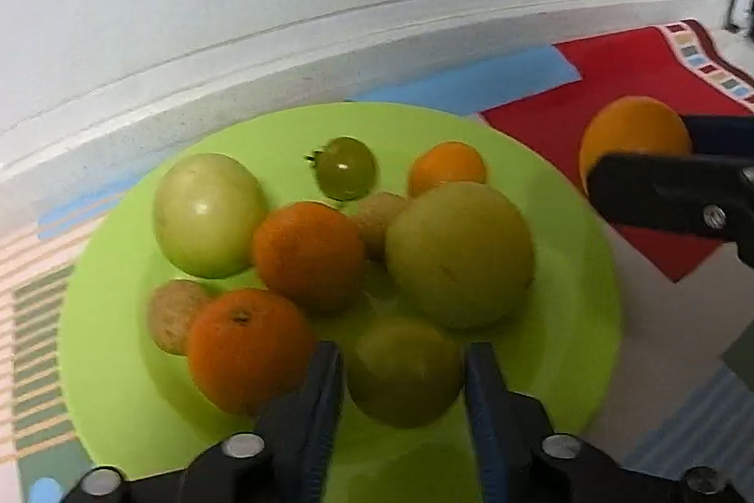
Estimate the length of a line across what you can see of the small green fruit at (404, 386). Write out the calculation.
Actual span ≈ 2.8 cm
Opposite edges: (401, 316), (407, 429)
Span in pixels = √((407 - 401)² + (429 - 316)²) = 113 px
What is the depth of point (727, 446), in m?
0.132
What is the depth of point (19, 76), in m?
0.177
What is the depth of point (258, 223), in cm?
17.9
